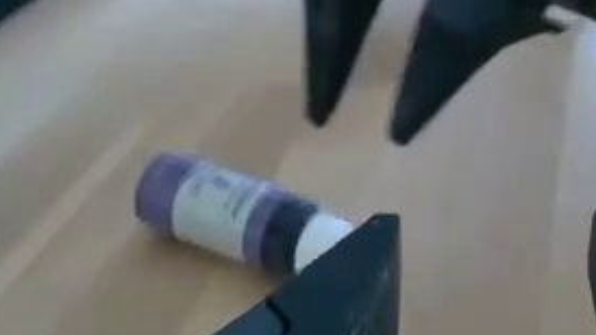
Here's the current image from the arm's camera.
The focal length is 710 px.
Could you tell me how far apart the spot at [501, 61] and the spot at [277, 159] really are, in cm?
They're about 16.2 cm apart.
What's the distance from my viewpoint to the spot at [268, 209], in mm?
Roughly 299 mm.
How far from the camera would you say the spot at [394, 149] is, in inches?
Maybe 14.8 in.
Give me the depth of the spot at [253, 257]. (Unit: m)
I'd say 0.302 m.
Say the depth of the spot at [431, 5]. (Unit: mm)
About 286 mm from the camera.
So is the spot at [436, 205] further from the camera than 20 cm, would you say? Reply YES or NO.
YES
